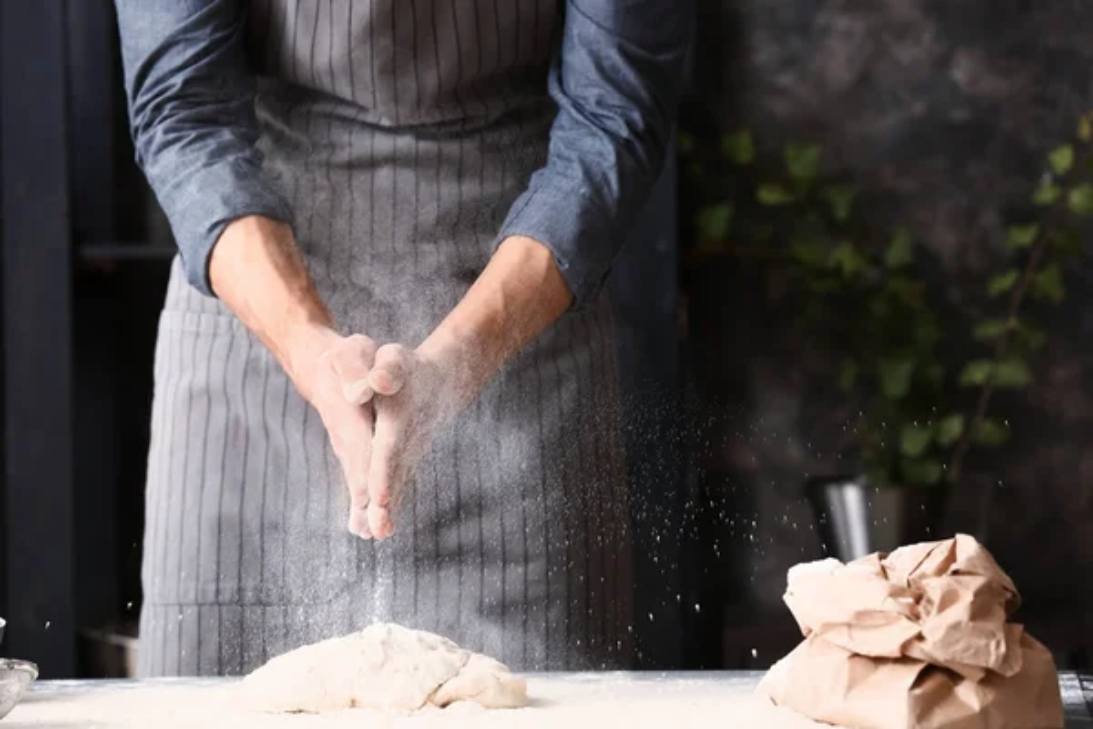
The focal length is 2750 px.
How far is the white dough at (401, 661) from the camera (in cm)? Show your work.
Opposite edges: (241, 682), (526, 681)
Real size ~ 20.9 cm
Size in the image = sqrt((526 - 241)**2 + (682 - 681)**2) = 285 px
Distance from the camera = focal length * real size / size in the image = 2750 * 20.9 / 285 = 201.7 cm
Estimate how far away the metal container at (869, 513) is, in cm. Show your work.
Opposite edges: (805, 494), (950, 494)
Real size ~ 16.6 cm
Size in the image = 950 - 805 = 145 px
Distance from the camera = focal length * real size / size in the image = 2750 * 16.6 / 145 = 314.8 cm
